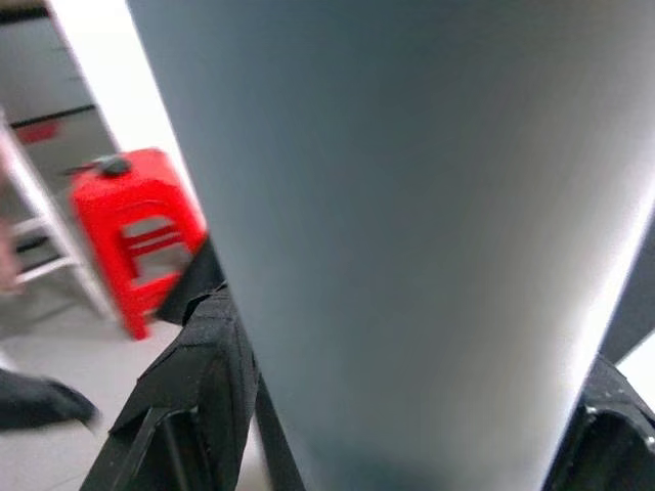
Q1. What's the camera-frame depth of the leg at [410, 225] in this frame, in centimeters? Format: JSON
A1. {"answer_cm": 4}

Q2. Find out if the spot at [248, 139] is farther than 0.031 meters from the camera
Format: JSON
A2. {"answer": true}

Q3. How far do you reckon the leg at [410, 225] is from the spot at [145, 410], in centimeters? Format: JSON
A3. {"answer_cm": 5}

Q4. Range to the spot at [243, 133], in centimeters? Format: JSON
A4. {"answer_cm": 4}

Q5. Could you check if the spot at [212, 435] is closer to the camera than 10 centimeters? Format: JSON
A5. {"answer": true}

